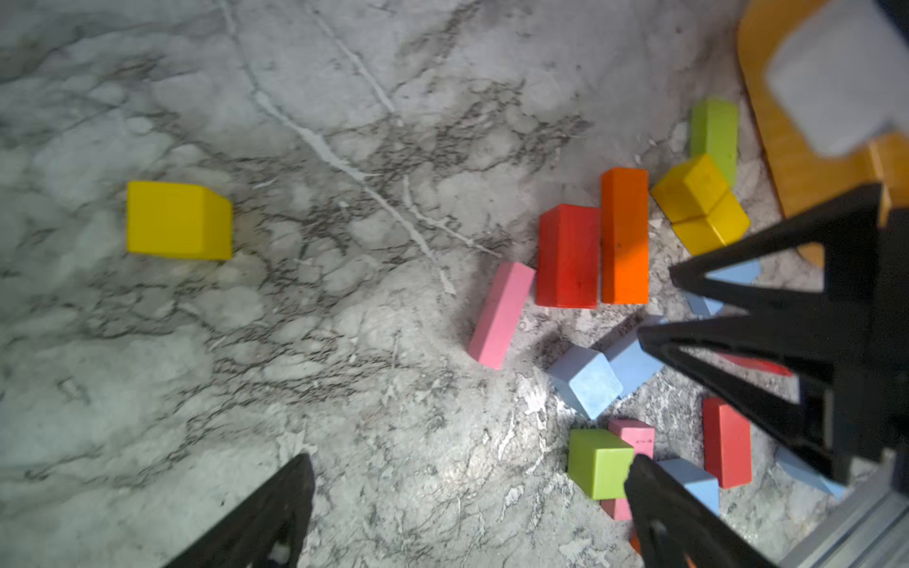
The in-plane displacement between the gripper axis and the lone yellow cube at (178, 221) amounts to 13 centimeters to the left and 5 centimeters up.
The axial distance from the jaws to the lone yellow cube at (178, 221) is 8 centimeters.
